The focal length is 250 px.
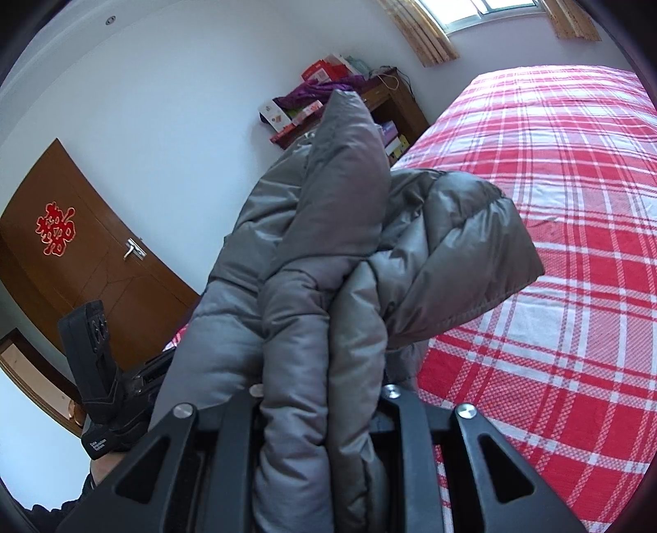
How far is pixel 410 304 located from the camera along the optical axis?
8.7 cm

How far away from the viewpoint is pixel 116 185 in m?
1.138

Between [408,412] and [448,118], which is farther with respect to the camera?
[448,118]

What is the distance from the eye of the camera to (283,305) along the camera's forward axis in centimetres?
8.2

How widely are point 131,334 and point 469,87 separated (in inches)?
84.35

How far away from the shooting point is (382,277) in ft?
0.279

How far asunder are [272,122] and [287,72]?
660 millimetres

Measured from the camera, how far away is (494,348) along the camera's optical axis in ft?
0.502

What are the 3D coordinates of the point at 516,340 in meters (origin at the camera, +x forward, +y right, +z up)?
(0.143, 0.147, -0.046)

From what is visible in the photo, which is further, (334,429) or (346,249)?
(346,249)

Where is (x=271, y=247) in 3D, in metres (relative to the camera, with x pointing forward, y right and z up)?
(0.105, -0.021, 0.014)

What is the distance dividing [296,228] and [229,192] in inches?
68.04

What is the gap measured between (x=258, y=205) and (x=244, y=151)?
1804 millimetres

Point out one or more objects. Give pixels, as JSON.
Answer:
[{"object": "brown door", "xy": [94, 263]}]

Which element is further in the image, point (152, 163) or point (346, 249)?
point (152, 163)

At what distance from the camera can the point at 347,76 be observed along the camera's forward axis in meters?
1.624

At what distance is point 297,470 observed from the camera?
0.181 ft

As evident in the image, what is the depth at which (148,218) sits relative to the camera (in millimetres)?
1306
